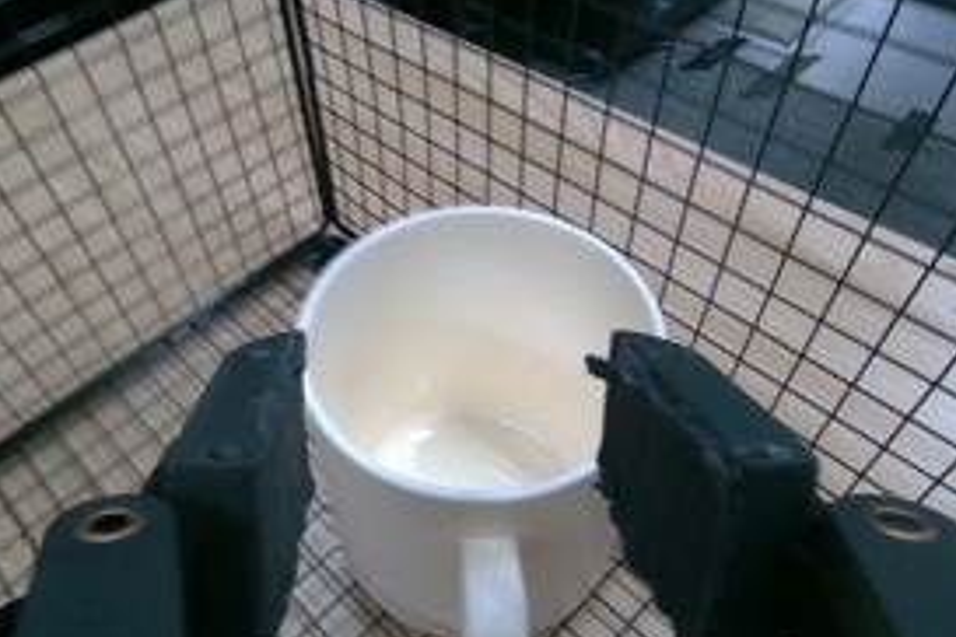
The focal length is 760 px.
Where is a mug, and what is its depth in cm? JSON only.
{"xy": [460, 362], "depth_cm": 22.6}
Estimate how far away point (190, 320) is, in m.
0.299
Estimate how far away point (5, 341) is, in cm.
28.9
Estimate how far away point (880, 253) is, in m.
0.299
